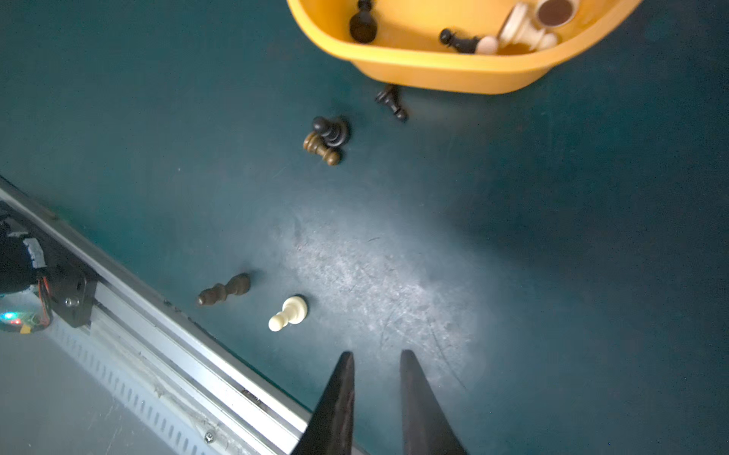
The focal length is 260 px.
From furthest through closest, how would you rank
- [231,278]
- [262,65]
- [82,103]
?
[82,103] > [231,278] > [262,65]

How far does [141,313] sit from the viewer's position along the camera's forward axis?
28.4 centimetres

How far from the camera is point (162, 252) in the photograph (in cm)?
27.0

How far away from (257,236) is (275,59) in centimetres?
14.4

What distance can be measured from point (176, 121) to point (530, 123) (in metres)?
0.308

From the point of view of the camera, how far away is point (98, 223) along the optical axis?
295mm

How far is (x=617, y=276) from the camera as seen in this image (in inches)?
6.29

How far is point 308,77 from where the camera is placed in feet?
0.684

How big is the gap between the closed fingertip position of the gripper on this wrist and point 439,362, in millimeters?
123

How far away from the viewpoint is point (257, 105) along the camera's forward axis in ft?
0.734

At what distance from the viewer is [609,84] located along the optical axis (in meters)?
0.154

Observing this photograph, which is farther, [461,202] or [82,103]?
[82,103]

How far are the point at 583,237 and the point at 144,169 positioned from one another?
1.288 ft

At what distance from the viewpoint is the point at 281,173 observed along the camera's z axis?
0.222m

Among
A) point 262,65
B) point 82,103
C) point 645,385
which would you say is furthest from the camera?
point 82,103

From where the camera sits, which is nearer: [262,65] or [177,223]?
[262,65]

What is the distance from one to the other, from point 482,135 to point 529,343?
0.453ft

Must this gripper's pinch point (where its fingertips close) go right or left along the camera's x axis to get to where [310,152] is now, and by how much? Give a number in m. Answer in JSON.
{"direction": "left", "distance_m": 0.045}

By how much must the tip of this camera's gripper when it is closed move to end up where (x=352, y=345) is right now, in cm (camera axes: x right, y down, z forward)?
(-1.3, 4.4, 11.9)

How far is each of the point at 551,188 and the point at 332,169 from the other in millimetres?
156

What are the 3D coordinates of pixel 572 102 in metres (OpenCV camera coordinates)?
(0.128, -0.071, 0.160)

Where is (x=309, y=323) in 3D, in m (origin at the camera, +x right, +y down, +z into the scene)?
(-0.051, 0.082, 0.225)

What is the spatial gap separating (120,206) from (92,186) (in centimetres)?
4.9

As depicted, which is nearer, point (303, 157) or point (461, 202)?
point (461, 202)

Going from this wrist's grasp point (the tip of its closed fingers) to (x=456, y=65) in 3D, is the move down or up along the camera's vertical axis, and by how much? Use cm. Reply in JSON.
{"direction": "up", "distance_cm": 11.6}

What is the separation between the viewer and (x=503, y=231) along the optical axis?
0.176 metres

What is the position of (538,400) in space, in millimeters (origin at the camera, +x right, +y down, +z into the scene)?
(119, 115, 178)
